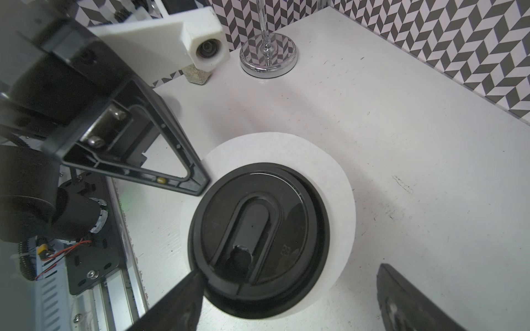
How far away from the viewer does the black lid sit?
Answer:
~0.112 m
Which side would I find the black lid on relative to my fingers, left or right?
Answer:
Left
